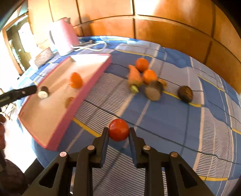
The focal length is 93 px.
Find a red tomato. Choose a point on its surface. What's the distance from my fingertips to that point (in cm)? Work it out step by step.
Where the fingertips would meet: pixel (119, 130), depth ≈ 12.9 cm
Red tomato: pixel (118, 129), depth ≈ 11.1 cm
Forward = object depth - fingertip depth = 11.1 - 12.9 = -1.8 cm
Right of the fingertips ≈ -0.1 cm
Down from the fingertips ≈ -0.6 cm
Total distance = √(forward² + right² + down²) = √((-1.8)² + (-0.1)² + (-0.6)²) = 1.9 cm
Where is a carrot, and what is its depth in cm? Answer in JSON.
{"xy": [134, 77], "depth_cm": 19.4}
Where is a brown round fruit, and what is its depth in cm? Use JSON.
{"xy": [185, 93], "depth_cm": 16.5}
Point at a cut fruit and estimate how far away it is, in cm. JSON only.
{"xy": [153, 90], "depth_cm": 16.6}
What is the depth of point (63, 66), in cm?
28.8
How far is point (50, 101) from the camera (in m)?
0.201
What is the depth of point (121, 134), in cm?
11.0
